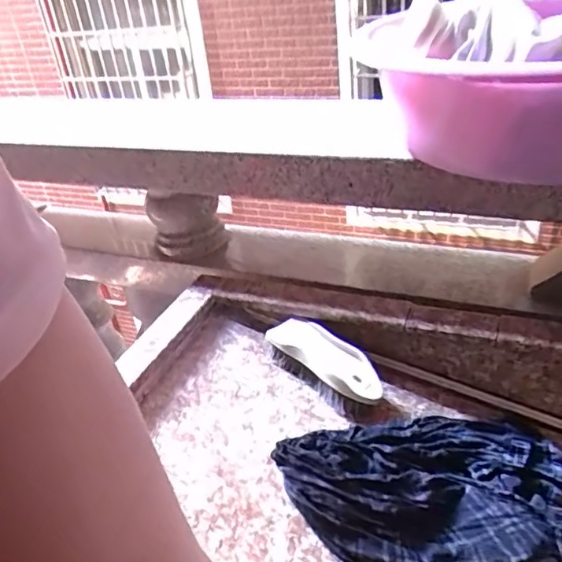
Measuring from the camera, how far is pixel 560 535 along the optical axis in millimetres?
436

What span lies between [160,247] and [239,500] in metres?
0.410

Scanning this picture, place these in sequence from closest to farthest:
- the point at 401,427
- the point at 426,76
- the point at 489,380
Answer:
the point at 426,76
the point at 401,427
the point at 489,380

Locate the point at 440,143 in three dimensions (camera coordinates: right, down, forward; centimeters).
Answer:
(14.0, -12.1, 48.9)

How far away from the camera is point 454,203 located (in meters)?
0.548

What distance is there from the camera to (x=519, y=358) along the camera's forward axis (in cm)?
57.2

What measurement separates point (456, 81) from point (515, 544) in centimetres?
35.3

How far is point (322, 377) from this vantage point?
56.8cm

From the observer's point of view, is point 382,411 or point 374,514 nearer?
point 374,514

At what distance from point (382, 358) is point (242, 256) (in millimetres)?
319

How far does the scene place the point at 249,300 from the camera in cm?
65.6

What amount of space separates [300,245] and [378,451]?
1.171 feet

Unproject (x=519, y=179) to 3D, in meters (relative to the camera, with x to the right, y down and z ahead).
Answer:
(0.200, -0.085, 0.466)

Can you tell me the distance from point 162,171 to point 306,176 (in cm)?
18.5

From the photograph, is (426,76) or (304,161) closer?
(426,76)

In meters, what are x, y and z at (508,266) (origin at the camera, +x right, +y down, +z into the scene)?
(0.280, -0.018, 0.684)

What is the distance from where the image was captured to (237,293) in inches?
26.11

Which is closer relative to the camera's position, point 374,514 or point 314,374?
point 374,514

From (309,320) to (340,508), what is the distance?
0.235 meters

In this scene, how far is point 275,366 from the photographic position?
24.31 inches

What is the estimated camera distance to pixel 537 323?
56.4 centimetres

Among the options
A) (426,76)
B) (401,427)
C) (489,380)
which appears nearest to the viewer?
(426,76)

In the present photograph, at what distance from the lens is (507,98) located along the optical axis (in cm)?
39.9
